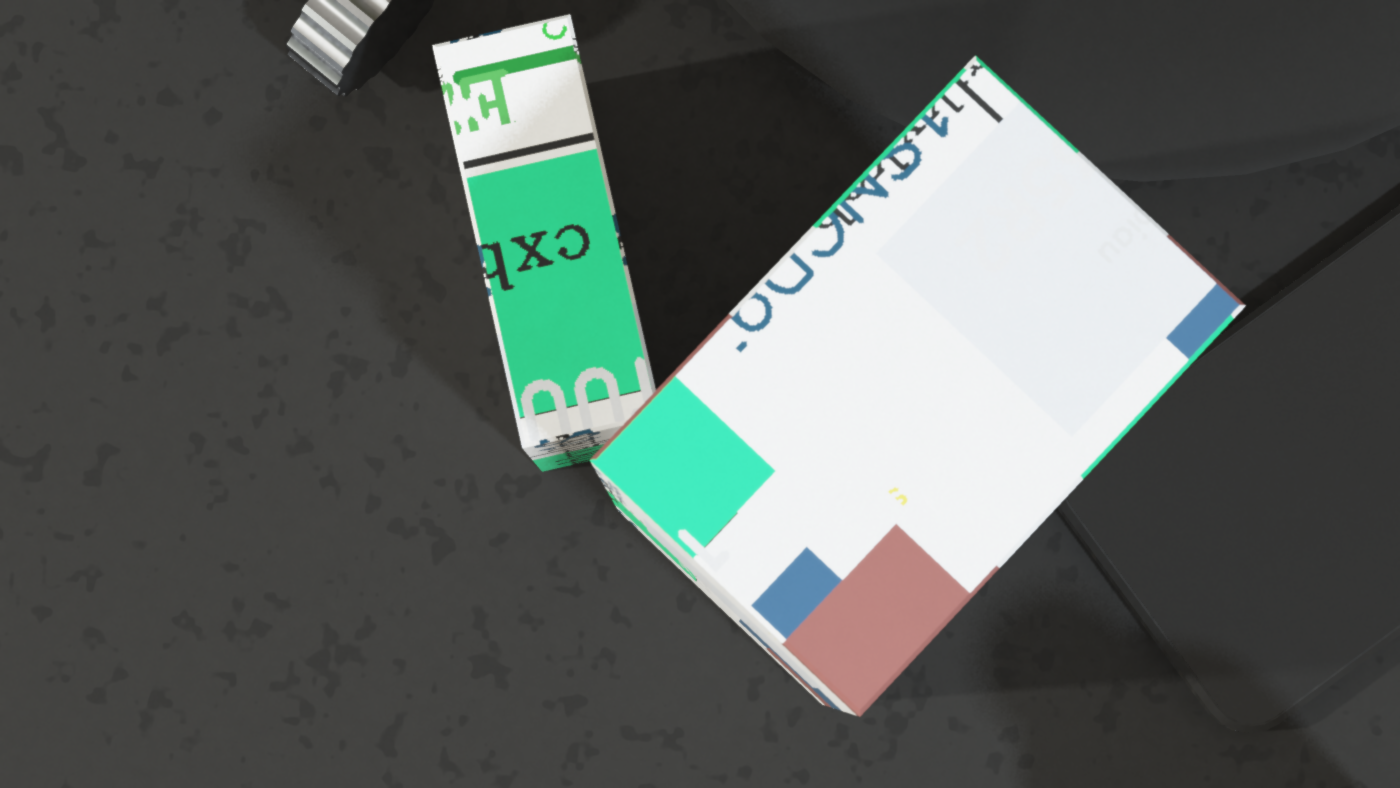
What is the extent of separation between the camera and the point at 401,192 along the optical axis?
659 millimetres

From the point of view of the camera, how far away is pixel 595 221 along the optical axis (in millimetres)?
586

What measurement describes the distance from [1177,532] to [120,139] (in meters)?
0.252

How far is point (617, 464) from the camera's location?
490 millimetres

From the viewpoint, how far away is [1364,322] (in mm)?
647

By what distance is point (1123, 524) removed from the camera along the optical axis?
0.643 meters

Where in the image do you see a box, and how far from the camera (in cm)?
(912, 390), 49.1 cm

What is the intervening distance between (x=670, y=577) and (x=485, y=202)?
108 mm

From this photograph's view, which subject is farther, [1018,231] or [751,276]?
[751,276]

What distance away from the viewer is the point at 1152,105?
2.117ft

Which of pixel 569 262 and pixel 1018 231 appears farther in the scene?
pixel 569 262

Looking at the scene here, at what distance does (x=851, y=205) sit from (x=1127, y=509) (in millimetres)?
174

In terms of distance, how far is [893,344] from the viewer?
0.492 meters

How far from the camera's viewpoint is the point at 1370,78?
2.114 feet

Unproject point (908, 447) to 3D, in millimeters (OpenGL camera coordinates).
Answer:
(35, -9, -490)

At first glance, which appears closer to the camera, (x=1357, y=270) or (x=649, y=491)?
(x=649, y=491)

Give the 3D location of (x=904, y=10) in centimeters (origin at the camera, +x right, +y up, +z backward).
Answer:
(4.5, 8.5, -64.9)

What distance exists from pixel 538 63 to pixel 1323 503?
0.200m
